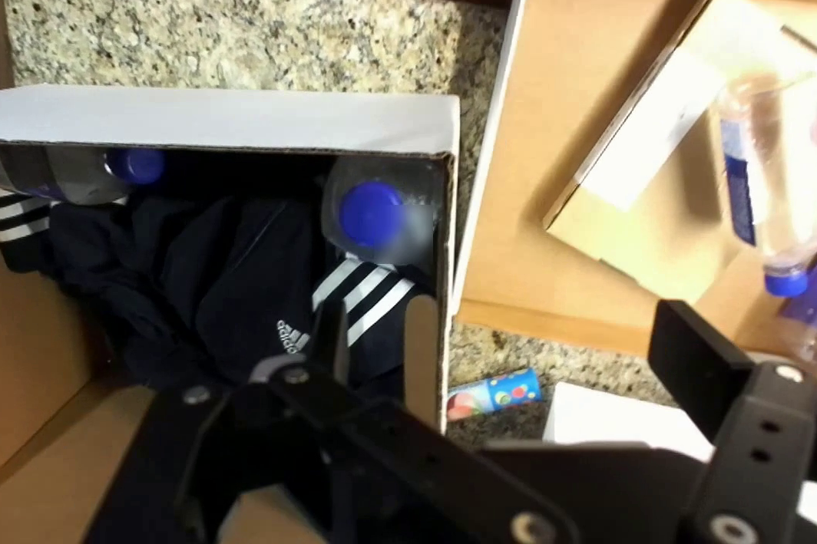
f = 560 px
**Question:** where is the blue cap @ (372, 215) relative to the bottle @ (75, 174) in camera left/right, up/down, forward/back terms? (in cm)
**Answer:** right: 20.3, down: 3.8, back: 11.8

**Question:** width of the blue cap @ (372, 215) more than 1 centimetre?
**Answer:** Yes.

